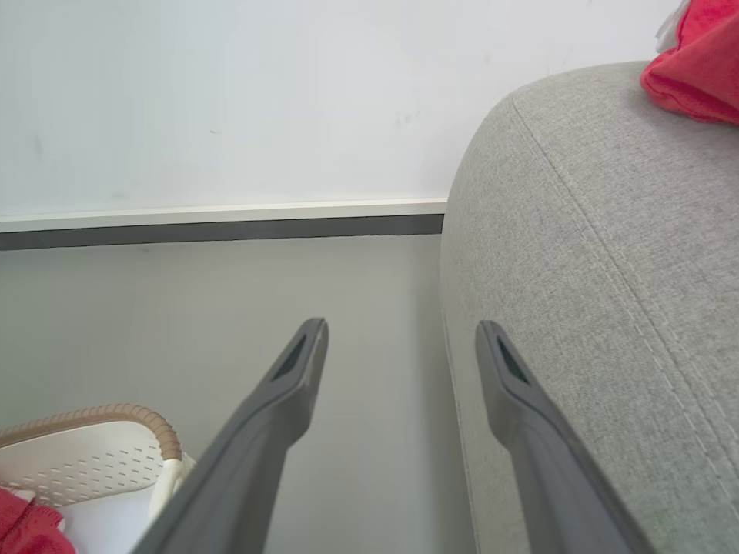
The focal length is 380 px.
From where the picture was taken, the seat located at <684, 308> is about 11.9 cm away.
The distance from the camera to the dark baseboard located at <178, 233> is 69.7 cm.
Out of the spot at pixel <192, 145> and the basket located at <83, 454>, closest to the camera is the basket located at <83, 454>.
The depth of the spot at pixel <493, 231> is 22.6 cm.
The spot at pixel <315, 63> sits 51.0 cm from the camera.
